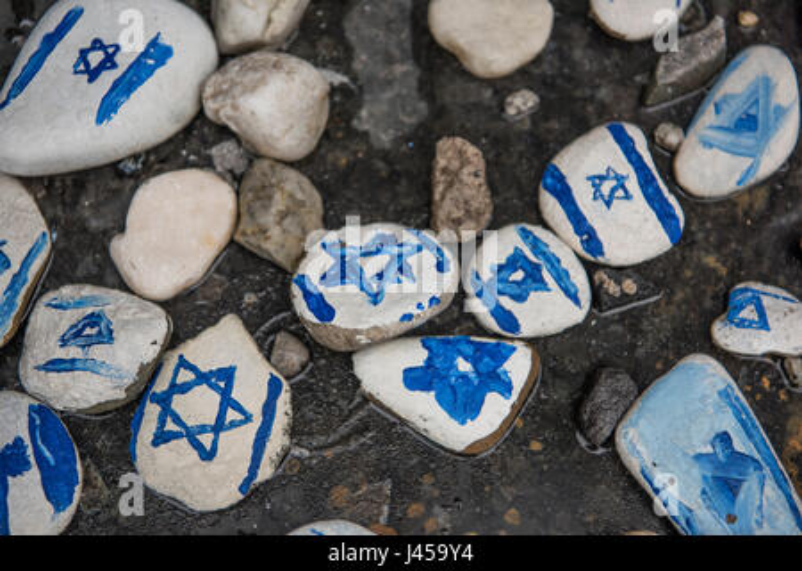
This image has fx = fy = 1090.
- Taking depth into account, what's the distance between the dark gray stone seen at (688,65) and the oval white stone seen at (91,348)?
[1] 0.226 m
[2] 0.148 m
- 1
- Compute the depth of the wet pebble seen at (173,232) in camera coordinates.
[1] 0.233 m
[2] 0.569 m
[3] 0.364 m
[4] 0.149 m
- 3
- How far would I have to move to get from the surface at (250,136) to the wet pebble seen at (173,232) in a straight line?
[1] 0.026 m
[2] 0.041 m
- 2
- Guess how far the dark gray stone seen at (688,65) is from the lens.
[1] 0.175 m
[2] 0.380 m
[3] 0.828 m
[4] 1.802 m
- 2
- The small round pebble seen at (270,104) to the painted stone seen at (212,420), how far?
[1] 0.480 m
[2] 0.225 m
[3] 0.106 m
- 3
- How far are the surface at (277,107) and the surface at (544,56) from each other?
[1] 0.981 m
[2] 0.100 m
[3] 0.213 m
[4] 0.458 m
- 2
